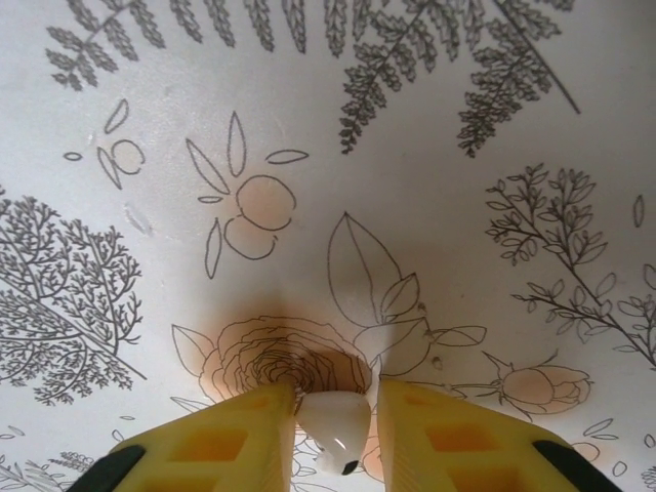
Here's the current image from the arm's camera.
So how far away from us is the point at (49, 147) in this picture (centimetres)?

Its depth is about 6.8 cm.

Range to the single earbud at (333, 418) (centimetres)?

Its depth is about 8.9 cm.

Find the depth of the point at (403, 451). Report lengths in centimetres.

Roughly 6.2 cm.

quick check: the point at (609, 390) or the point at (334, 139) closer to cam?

The nearer one is the point at (334, 139).

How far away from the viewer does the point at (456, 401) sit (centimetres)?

The point at (456, 401) sits about 7.7 cm away.

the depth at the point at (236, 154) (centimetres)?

That's 6.6 cm.

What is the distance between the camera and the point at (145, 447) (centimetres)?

I'd say 6.3 cm.

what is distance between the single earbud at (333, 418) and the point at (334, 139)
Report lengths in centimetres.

Best guess: 6.1 cm.

